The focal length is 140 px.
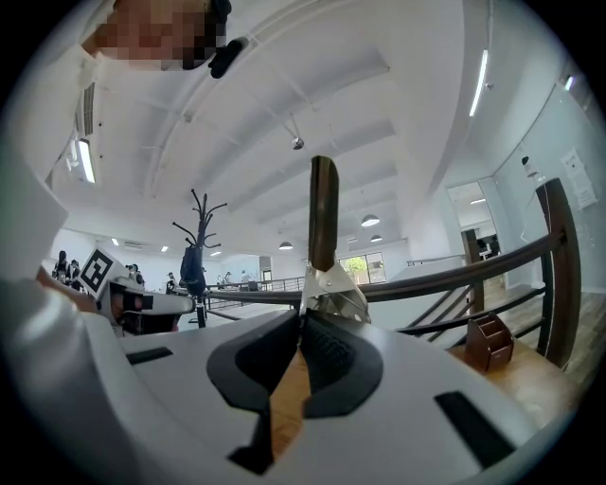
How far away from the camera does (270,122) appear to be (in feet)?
7.187

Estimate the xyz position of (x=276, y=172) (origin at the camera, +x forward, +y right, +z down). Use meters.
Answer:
(3.626, -0.724, -1.869)

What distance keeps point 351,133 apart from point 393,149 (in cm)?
125.6

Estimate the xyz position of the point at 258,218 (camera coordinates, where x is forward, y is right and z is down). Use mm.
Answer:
(5863, -1891, -996)

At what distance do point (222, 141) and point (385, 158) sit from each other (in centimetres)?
392.5

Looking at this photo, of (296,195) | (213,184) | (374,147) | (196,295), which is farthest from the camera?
(296,195)

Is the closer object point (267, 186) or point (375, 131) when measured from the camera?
point (375, 131)

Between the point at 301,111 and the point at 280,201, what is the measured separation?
316.8 centimetres

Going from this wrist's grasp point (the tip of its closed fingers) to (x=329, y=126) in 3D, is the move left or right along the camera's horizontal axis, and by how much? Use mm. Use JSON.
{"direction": "right", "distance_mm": 539}

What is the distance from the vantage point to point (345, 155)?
316.5cm

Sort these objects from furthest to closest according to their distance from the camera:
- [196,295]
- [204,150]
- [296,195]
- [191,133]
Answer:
1. [296,195]
2. [204,150]
3. [191,133]
4. [196,295]

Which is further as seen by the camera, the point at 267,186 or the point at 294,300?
the point at 267,186

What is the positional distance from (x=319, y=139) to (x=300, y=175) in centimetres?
124.2

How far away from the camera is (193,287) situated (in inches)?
28.99

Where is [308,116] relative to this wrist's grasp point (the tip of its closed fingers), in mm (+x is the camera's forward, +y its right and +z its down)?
(2076, 91, -2390)

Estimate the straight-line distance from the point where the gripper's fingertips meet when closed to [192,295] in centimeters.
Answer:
98.9

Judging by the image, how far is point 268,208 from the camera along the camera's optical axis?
5.325m

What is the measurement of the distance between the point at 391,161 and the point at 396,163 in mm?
179

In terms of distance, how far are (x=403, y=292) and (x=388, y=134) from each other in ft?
11.953

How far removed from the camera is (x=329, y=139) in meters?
2.754

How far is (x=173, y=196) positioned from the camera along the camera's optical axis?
3.353 m

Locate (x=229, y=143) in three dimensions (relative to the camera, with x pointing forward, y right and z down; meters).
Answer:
(2.446, -1.540, -2.048)

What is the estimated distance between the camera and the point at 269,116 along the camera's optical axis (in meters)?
2.065

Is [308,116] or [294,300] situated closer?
[294,300]

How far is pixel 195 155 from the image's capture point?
2439 mm

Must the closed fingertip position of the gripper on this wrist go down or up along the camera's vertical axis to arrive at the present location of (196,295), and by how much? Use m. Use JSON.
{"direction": "down", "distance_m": 0.285}

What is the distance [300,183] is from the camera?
416.8 centimetres
